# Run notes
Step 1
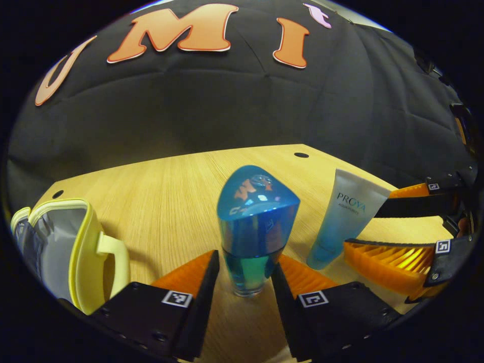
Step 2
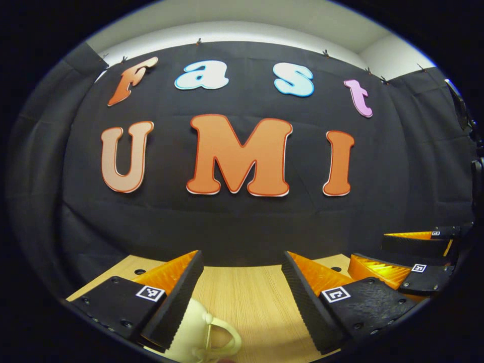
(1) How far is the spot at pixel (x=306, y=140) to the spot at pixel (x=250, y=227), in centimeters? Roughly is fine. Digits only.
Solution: 45
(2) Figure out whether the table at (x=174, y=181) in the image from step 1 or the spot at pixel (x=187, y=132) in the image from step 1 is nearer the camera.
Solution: table at (x=174, y=181) in the image from step 1
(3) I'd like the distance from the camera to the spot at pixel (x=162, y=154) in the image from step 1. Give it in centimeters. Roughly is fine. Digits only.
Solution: 50
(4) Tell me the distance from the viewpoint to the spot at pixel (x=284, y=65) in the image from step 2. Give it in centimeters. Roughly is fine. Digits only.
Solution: 54
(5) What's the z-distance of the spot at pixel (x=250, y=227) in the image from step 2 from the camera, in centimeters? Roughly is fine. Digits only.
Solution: 62
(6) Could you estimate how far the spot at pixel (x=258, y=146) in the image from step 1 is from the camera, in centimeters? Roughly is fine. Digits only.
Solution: 64
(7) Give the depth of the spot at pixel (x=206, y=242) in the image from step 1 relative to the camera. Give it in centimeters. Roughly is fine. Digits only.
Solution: 21
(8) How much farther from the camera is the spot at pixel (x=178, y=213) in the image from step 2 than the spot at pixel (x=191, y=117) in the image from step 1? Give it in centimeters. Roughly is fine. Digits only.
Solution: 10
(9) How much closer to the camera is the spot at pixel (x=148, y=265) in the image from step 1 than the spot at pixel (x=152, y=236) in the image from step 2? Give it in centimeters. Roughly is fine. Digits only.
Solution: 41
